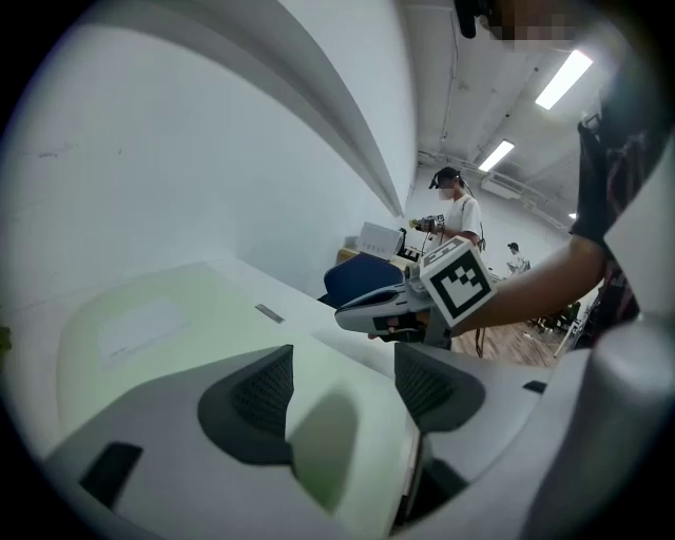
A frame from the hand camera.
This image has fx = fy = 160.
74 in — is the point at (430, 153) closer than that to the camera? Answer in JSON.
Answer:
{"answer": false}
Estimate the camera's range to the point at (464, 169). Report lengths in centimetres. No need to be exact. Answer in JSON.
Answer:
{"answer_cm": 285}
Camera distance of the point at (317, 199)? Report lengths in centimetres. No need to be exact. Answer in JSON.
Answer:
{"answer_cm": 80}
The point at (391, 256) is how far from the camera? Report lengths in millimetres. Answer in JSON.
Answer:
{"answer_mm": 1199}
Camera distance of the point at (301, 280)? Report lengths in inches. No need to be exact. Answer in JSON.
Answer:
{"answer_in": 37}
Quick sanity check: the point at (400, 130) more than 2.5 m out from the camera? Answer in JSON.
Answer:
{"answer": false}
